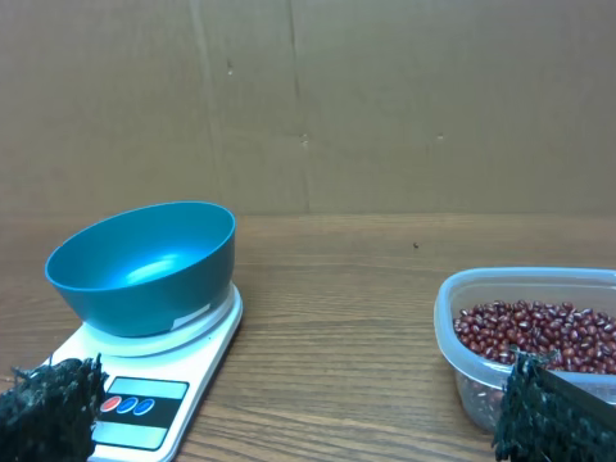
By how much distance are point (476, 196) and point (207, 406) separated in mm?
449

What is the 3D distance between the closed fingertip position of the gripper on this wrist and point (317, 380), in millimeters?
262

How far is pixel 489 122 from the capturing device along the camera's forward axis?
541mm

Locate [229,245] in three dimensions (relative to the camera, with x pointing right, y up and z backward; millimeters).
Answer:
(-69, -13, -365)

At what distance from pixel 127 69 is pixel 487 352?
616 mm

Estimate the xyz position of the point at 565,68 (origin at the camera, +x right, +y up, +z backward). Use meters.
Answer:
(0.308, 0.195, -0.495)

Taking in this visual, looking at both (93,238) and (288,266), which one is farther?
(288,266)

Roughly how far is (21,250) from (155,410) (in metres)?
0.487

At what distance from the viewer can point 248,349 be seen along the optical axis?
38.3cm

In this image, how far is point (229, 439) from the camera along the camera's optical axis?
298 mm

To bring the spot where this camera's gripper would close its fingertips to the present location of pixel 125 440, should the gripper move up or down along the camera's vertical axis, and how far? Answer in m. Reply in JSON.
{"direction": "down", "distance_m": 0.112}

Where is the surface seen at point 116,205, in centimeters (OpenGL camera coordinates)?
(-34.1, 4.4, -73.5)

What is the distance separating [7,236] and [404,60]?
2.289 feet

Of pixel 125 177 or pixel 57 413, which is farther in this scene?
pixel 125 177

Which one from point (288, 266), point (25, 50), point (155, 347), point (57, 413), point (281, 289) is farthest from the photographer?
point (25, 50)

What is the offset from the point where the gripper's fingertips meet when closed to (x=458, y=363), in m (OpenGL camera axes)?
(0.093, -0.047, -0.159)

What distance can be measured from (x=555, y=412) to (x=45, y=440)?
0.096m

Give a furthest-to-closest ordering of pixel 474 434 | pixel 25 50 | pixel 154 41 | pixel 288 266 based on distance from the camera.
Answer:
pixel 25 50 → pixel 154 41 → pixel 288 266 → pixel 474 434

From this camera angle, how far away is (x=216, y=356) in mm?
350

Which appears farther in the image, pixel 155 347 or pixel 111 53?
pixel 111 53

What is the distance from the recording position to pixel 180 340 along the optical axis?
350 mm

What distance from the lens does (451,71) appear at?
52.6 cm

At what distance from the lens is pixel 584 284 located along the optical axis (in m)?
0.312

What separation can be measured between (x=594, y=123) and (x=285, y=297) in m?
0.435

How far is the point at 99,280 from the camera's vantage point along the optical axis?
411 millimetres

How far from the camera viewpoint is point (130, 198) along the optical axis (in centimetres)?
72.2

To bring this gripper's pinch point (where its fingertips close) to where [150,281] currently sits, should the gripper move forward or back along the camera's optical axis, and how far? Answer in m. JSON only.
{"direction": "forward", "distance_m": 0.214}
